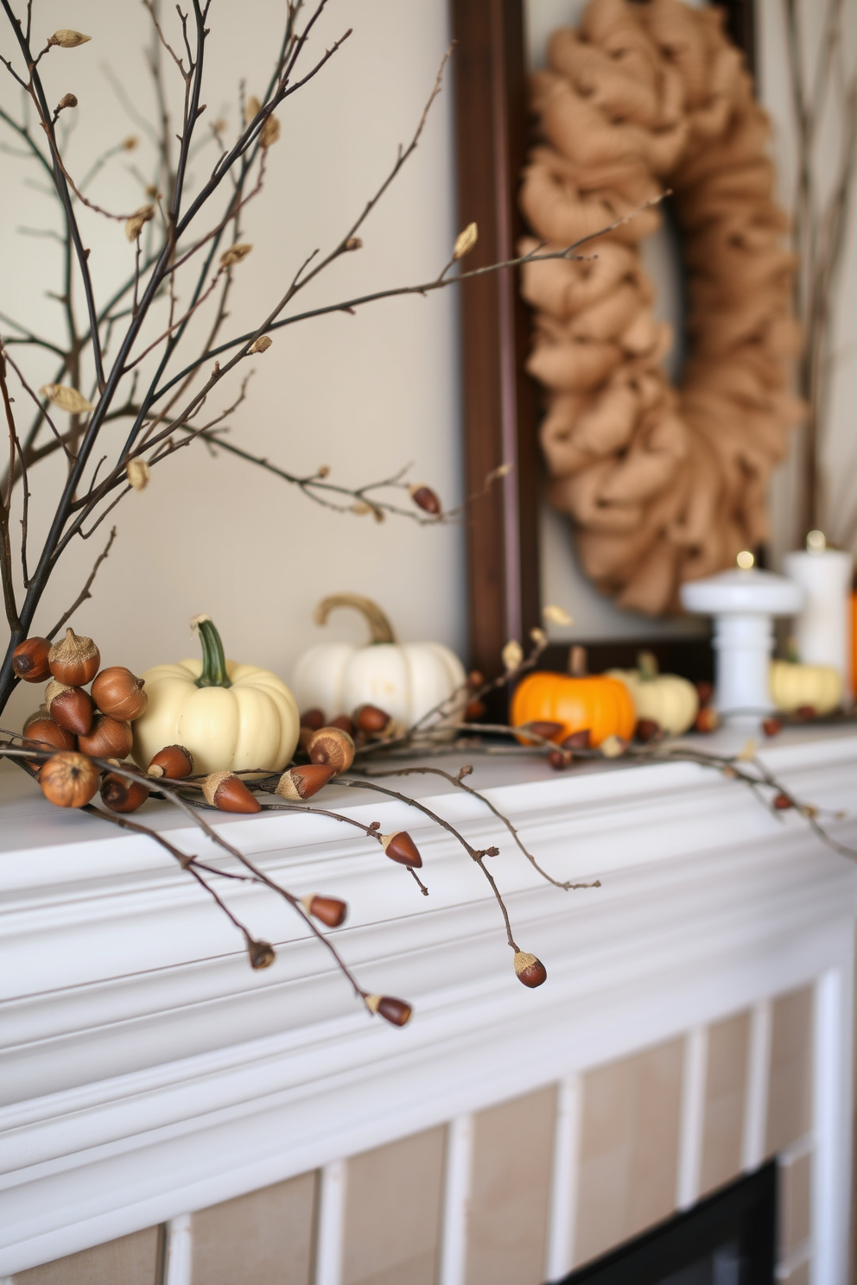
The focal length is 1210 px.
**Question:** At what distance from the camera does the orange pumpkin at (576, 705) appear (inches)?
**Answer:** approximately 30.2 inches

**Question:** Looking at this photo, what's the depth of the white pumpkin at (377, 671) (inches)?
**Answer:** approximately 29.5 inches

**Question:** does the camera sit more than 90 inches from the white pedestal stand at (743, 634)
(Y/N)
**Answer:** N

**Question:** How far is pixel (578, 977) away from the orange pumpkin at (576, 705) (inches)?
**Answer:** approximately 6.6 inches

